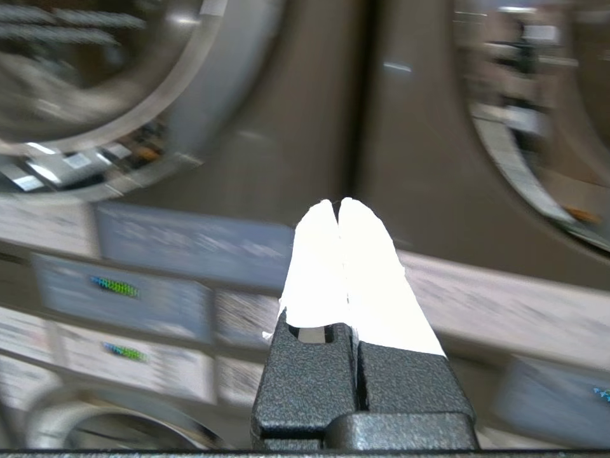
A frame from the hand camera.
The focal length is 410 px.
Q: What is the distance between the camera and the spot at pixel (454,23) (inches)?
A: about 14.7in
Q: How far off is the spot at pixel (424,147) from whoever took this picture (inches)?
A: about 16.8in
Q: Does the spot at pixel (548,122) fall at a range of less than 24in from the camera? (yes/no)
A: yes
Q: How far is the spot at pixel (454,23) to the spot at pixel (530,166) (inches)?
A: about 6.0in
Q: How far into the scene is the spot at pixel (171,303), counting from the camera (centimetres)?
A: about 61.5cm
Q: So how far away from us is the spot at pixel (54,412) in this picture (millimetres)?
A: about 817mm
